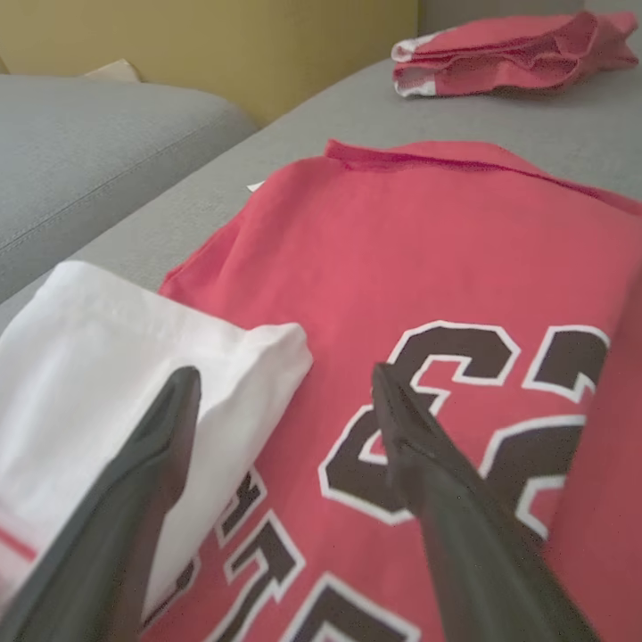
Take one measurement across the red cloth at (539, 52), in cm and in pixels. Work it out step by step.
True size ≈ 18.8 cm
Edge pixels: (397, 62), (628, 47)
Size in the image = √((628 - 397)² + (62 - 47)²) = 231 px
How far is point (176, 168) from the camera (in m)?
0.536
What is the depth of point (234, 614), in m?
0.110
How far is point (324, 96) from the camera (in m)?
0.443
